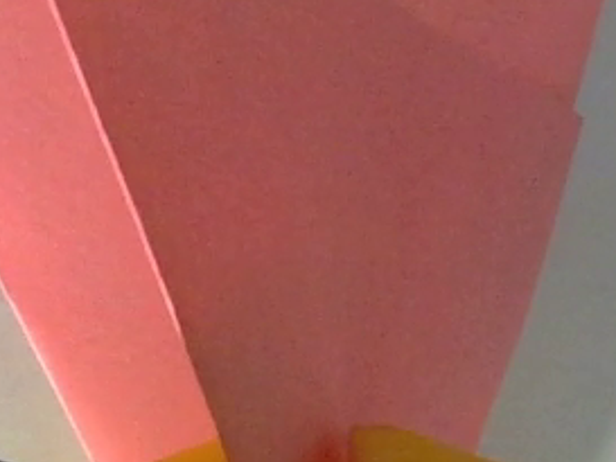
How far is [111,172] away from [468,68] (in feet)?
0.142

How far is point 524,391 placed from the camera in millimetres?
110

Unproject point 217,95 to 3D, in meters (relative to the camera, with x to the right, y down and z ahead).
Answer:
(-0.010, -0.015, 0.096)

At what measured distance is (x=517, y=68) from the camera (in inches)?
4.20

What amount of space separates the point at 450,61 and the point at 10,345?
0.059m

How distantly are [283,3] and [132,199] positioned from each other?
2.8 cm

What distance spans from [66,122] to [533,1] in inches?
2.25

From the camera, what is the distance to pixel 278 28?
0.322 feet

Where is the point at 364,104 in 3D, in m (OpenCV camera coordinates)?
(0.006, -0.014, 0.101)

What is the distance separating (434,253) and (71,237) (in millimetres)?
41

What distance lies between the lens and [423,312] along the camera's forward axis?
0.104 meters

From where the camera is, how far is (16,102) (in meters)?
0.092

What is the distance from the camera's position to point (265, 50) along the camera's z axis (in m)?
0.098

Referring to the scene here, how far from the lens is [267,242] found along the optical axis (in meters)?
0.098

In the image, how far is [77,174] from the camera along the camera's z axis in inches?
3.68

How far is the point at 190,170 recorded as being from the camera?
9.5 centimetres

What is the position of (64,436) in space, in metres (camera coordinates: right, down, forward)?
(-0.026, 0.022, 0.097)
